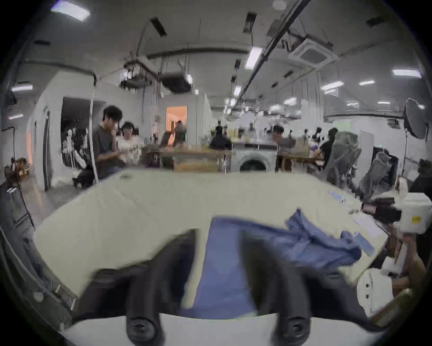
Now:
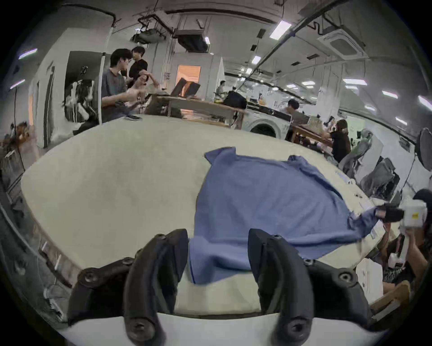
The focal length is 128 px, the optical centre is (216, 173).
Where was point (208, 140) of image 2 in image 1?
[196, 198]
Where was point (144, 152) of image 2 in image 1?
[140, 223]
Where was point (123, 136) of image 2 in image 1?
[119, 202]
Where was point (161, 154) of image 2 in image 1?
[154, 224]
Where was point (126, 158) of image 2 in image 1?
[125, 231]
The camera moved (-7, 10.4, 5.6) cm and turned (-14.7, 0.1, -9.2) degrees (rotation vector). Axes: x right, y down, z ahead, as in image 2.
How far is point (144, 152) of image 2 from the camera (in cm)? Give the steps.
In image 1: (140, 223)
Lens distortion: too large to triangulate
Depth by eye ≈ 38.4 cm
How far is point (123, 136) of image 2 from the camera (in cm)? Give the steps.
In image 1: (119, 202)
Lens distortion: too large to triangulate
Depth by eye ≈ 47.5 cm
